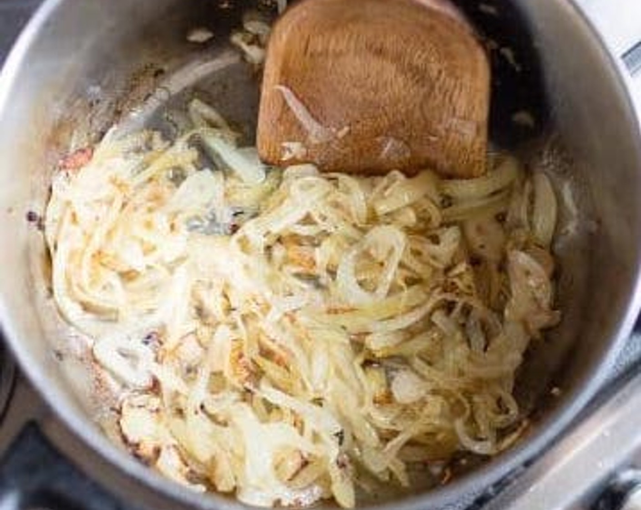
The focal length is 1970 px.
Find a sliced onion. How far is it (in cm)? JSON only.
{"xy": [482, 182], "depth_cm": 62.9}
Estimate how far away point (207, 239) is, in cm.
62.9
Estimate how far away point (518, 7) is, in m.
0.598
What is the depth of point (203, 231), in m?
0.635
